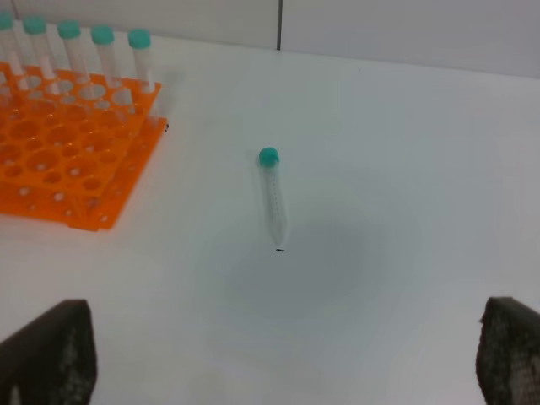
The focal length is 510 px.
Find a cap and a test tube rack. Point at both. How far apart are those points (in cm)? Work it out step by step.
Cap: pixel (137, 37), depth ≈ 53.5 cm
Test tube rack: pixel (78, 148), depth ≈ 50.0 cm
Offset across the image ≈ 12.8 cm
Depth offset = 53.5 − 50.0 = 3.5 cm
Distance = √(offset across the image² + depth offset²) = √(12.8² + 3.5²) = 13.3 cm
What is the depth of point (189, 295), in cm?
44.6
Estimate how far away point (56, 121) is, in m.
0.55
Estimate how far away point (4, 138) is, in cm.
51.4
